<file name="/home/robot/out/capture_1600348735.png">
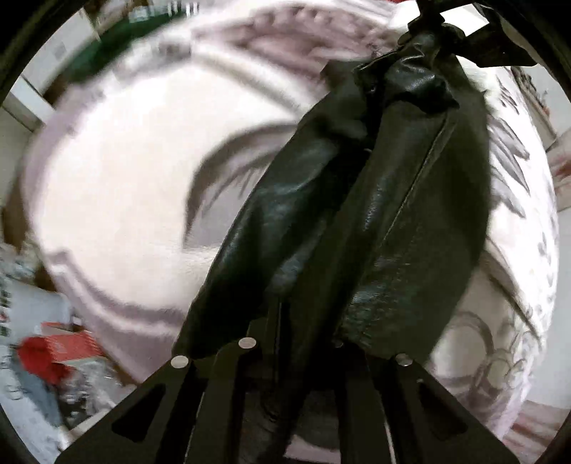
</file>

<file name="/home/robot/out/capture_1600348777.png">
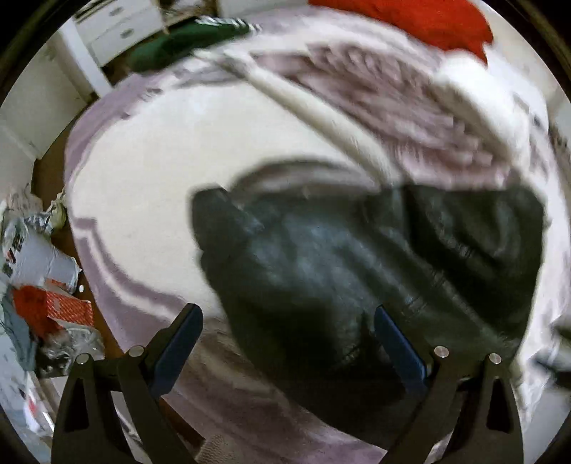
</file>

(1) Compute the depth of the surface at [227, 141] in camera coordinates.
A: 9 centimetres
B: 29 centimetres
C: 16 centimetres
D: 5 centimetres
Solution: B: 29 centimetres
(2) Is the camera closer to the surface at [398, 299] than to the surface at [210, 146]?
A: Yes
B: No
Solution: A: Yes
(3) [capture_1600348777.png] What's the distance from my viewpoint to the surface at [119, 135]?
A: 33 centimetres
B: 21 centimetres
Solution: A: 33 centimetres
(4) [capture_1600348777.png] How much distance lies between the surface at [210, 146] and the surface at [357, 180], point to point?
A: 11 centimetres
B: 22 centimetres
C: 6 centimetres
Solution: B: 22 centimetres
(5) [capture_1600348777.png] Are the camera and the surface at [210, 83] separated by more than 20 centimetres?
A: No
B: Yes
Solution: B: Yes
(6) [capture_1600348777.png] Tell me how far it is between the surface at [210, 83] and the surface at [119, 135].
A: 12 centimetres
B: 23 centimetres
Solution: B: 23 centimetres
